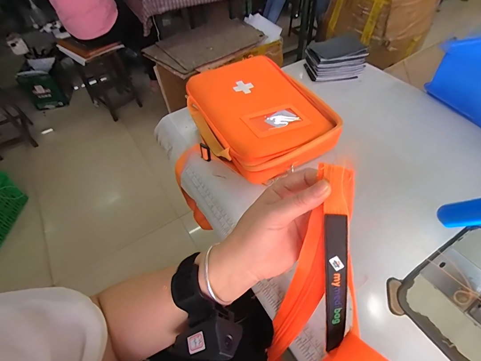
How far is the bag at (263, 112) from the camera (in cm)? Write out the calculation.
Endpoints: (206, 146), (313, 93)
Physical size ≈ 21.6 cm
Size in the image = √((313 - 206)² + (146 - 93)²) = 119 px
Focal length ≈ 270 px
Depth = focal length · physical size / size in the image = 270 · 21.6 / 119 = 49.0 cm
